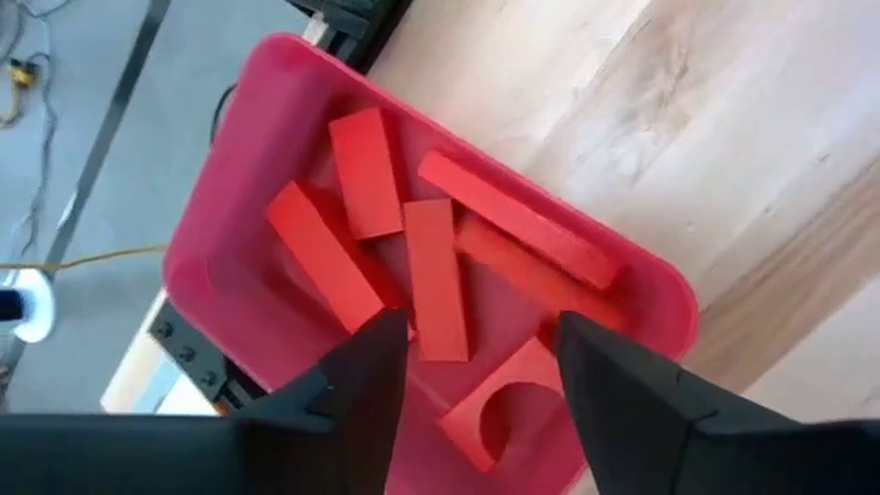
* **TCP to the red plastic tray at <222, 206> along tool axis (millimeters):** 96
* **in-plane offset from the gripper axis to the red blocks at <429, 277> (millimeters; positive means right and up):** [-17, -24]
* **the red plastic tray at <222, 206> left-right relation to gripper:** left
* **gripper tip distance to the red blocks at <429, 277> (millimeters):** 94
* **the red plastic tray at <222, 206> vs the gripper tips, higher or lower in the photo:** higher
